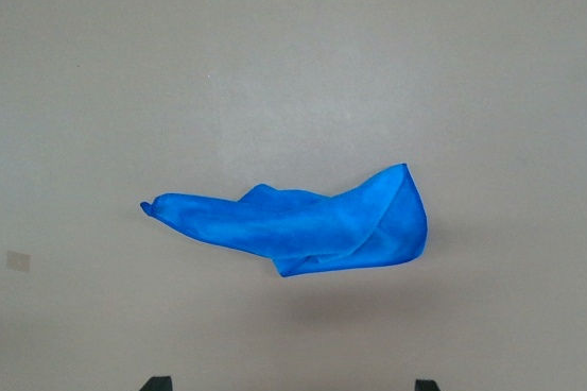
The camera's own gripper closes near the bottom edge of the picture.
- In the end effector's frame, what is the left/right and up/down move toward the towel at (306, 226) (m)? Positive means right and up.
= -0.007, 0.036
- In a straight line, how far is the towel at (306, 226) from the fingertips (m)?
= 0.331
